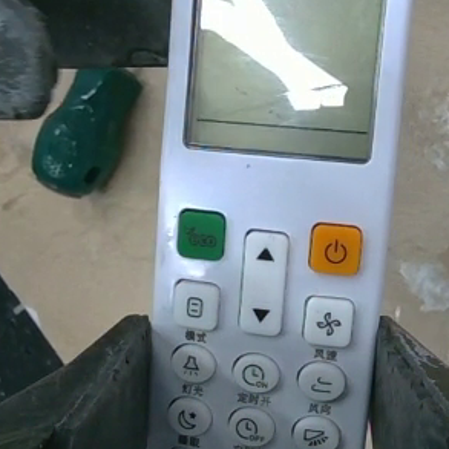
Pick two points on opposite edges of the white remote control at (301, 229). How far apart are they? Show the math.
Actual size ≈ 4.4 cm
Opposite edges: (158, 219), (387, 236)
Size in the image = sqrt((387 - 158)^2 + (236 - 219)^2) = 230 px
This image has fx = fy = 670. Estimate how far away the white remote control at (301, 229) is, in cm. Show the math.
Distance = focal length * actual size / size in the image = 670 * 4.4 / 230 = 12.8 cm
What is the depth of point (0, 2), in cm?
8.4
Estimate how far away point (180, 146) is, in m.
0.129
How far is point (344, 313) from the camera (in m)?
0.126
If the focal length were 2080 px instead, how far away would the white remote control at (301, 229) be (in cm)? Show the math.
Distance = focal length * actual size / size in the image = 2080 * 4.4 / 230 = 39.8 cm
